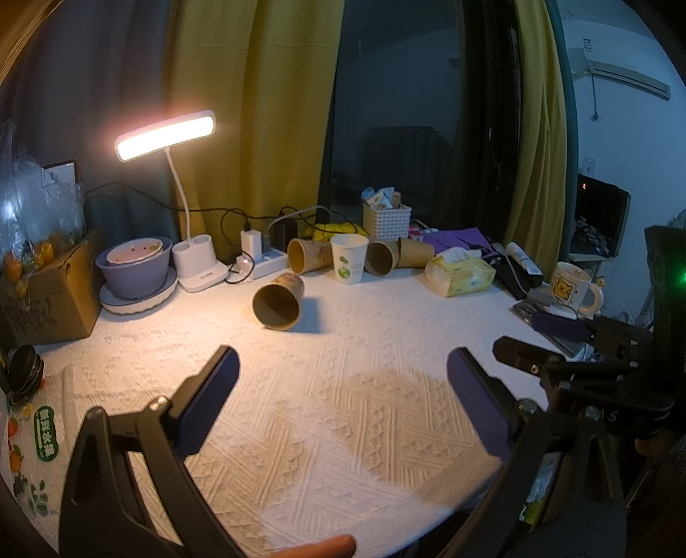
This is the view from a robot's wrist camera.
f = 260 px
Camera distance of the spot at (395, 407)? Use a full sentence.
The spot at (395, 407) is at a depth of 0.259 metres.
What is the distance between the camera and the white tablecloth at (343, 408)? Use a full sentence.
The estimated depth of the white tablecloth at (343, 408) from the camera is 0.256 metres.
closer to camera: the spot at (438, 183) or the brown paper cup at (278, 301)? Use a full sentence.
The spot at (438, 183) and the brown paper cup at (278, 301) differ in depth, and the closer of them is the brown paper cup at (278, 301).
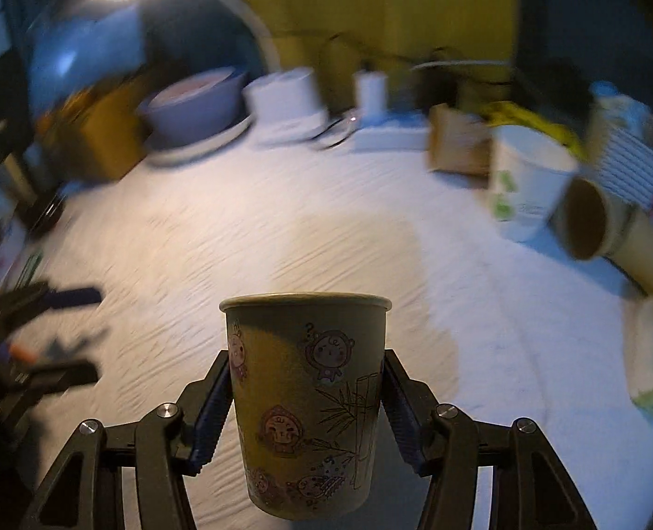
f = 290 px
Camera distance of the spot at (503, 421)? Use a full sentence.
The spot at (503, 421) is at a depth of 0.127 metres.
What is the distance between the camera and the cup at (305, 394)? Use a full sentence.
The estimated depth of the cup at (305, 394) from the camera is 0.076 metres.
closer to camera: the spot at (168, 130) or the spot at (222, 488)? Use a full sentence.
The spot at (168, 130) and the spot at (222, 488) differ in depth, and the closer of them is the spot at (222, 488).
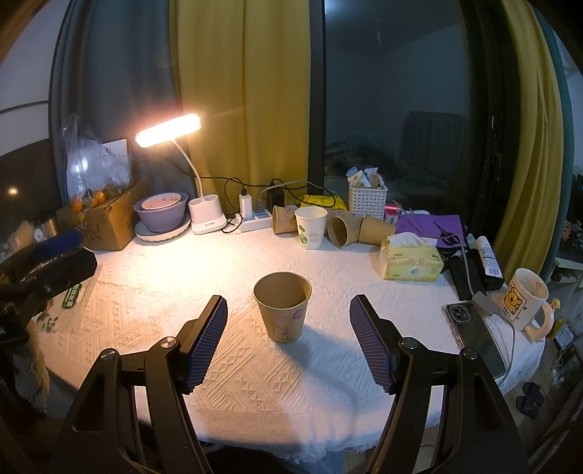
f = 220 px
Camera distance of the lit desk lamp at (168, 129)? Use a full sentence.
The lit desk lamp at (168, 129) is at a depth of 0.382 metres.
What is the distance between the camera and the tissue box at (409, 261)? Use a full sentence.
The estimated depth of the tissue box at (409, 261) from the camera is 0.373 metres.
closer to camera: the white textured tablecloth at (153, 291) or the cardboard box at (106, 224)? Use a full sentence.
The white textured tablecloth at (153, 291) and the cardboard box at (106, 224) differ in depth, and the closer of them is the white textured tablecloth.
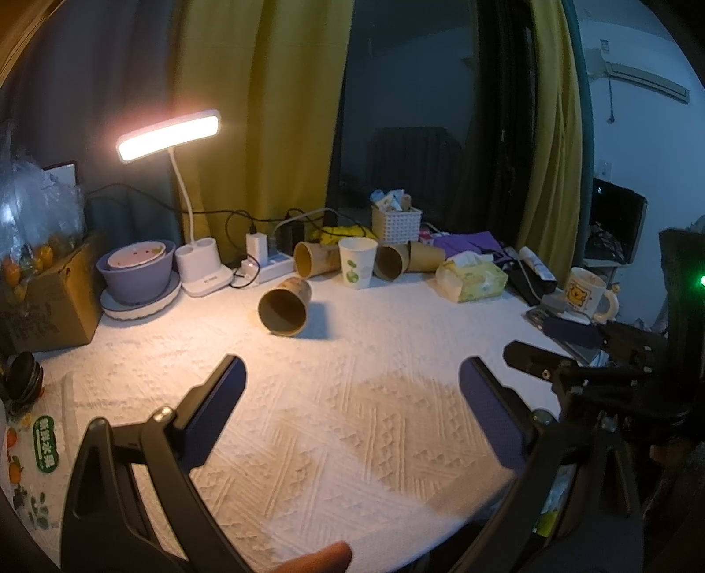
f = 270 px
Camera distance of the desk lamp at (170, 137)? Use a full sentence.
The desk lamp at (170, 137) is at a depth of 0.261 metres.
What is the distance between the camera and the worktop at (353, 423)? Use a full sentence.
The estimated depth of the worktop at (353, 423) from the camera is 0.249 metres.
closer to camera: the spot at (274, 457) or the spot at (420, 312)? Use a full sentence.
The spot at (274, 457) and the spot at (420, 312) differ in depth, and the closer of them is the spot at (274, 457).
